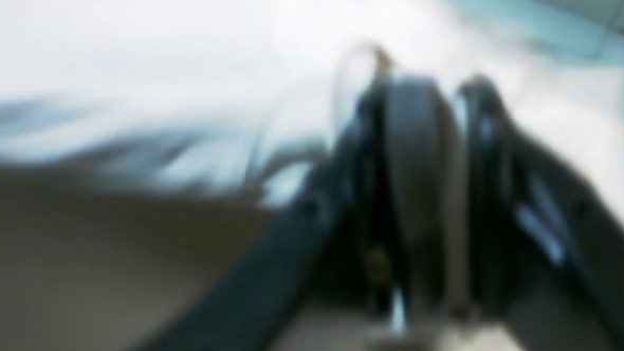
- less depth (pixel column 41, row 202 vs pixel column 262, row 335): pixel column 262, row 335
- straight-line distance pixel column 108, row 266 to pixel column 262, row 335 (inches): 11.6
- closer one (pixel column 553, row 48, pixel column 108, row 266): pixel column 108, row 266
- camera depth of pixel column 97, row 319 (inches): 13.1
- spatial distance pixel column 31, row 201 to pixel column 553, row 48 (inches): 15.2
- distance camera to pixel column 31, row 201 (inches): 14.4
